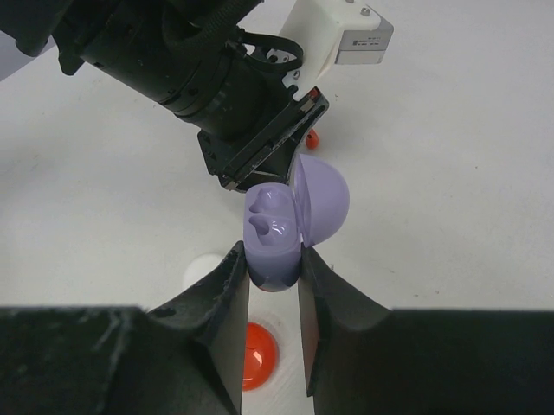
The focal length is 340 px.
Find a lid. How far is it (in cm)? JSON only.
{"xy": [322, 194], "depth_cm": 11.3}
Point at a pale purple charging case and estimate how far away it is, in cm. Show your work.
Position in the image: (280, 216)
Edges: (247, 265), (329, 165)
Size in the image = √((329 − 247)² + (265 − 165)²) = 129 px
True size ≈ 4.6 cm
Depth = focal length × true size ÷ size in the image = 340 × 4.6 ÷ 129 = 12.1 cm
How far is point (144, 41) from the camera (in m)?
0.167
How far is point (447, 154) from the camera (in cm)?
33.0
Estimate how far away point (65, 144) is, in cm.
43.4
